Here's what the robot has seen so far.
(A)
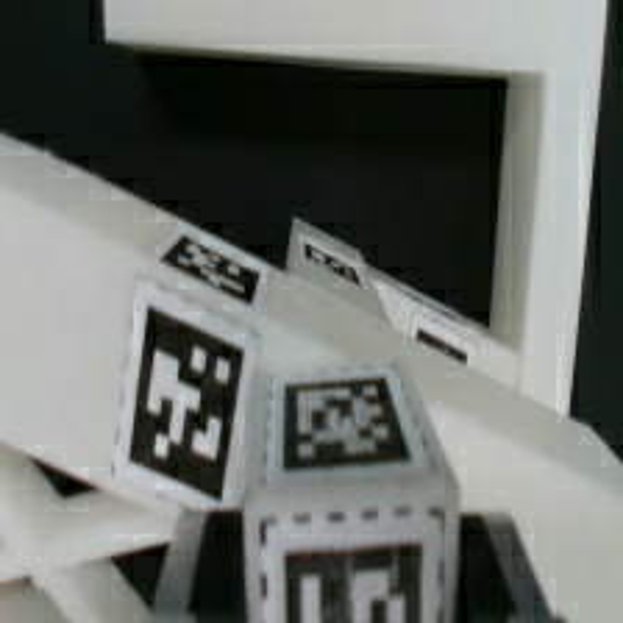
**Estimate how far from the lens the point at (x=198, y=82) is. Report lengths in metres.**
0.176

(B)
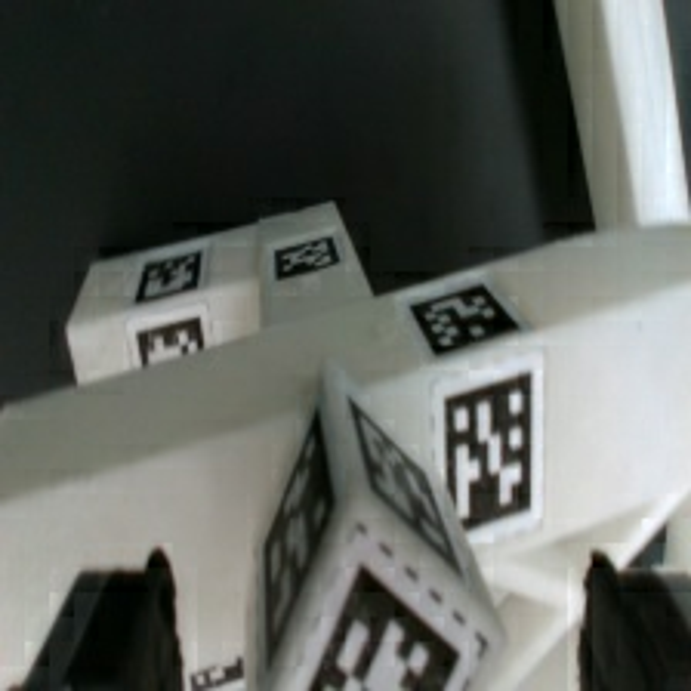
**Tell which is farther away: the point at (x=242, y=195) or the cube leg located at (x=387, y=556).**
point at (x=242, y=195)

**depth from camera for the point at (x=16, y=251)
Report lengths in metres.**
0.174

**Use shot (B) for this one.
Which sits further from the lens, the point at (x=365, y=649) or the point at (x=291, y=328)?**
point at (x=291, y=328)

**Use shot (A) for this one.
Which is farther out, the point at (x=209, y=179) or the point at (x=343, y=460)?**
point at (x=209, y=179)

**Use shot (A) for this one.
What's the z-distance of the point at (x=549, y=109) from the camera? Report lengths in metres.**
0.153

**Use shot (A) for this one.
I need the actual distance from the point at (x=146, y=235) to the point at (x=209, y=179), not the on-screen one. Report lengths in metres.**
0.088

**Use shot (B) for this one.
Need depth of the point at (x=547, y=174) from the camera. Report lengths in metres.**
0.203

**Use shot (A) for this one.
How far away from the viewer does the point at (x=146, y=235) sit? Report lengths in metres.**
0.096

